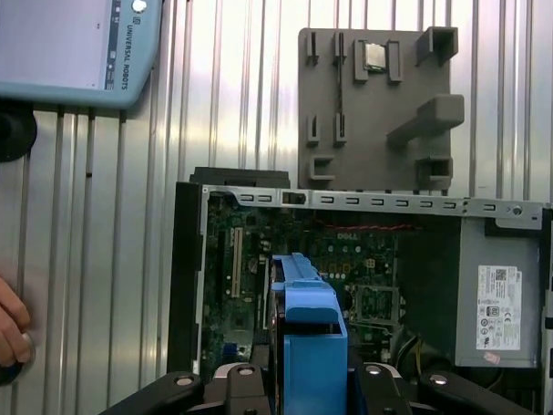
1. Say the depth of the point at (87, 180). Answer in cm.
47.6
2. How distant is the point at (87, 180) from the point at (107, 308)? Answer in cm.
17.1
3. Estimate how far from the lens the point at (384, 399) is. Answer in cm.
9.6
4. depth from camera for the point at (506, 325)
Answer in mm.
331
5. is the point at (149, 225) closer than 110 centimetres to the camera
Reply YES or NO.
YES
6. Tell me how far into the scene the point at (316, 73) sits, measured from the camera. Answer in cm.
48.4
